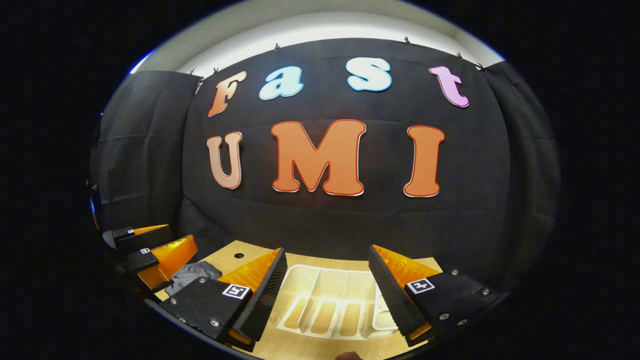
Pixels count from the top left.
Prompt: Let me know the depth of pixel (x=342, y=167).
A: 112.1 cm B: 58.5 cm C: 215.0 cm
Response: B

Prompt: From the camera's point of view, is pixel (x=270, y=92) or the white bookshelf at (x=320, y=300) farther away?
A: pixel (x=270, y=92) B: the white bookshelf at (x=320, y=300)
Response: A

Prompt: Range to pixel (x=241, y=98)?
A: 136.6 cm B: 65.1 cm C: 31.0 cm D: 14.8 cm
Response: B

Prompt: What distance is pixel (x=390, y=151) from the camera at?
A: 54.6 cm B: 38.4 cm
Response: A

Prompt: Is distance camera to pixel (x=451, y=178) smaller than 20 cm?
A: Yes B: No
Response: B

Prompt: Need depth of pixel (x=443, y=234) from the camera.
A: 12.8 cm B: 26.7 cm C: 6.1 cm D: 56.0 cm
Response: D

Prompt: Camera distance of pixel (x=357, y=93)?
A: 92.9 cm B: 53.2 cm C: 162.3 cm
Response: B

